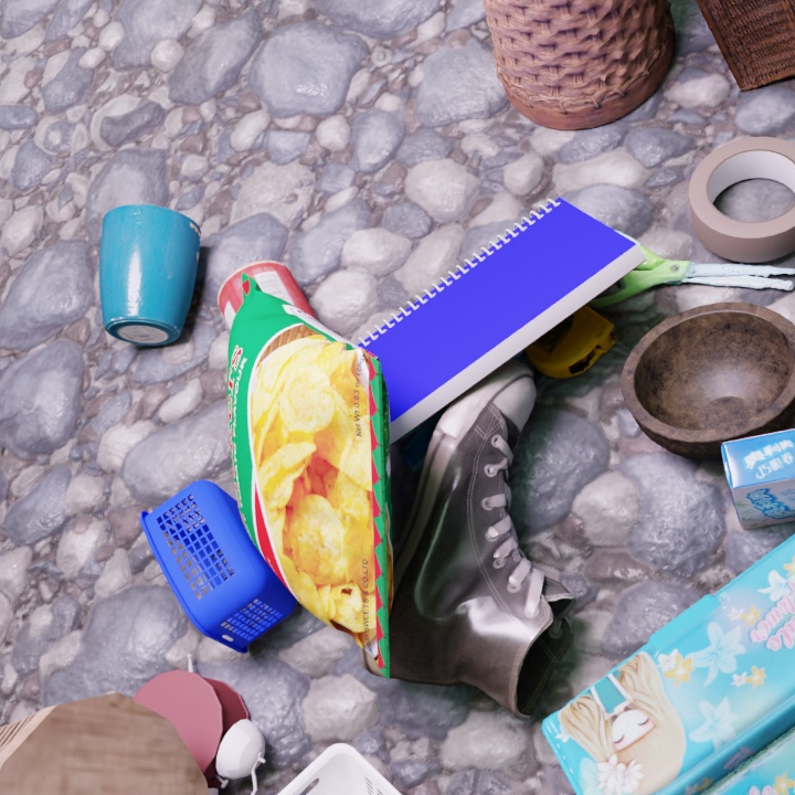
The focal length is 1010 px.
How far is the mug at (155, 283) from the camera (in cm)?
89.7
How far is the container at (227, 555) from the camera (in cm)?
74.3
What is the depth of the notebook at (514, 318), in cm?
74.5
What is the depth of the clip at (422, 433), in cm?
73.8
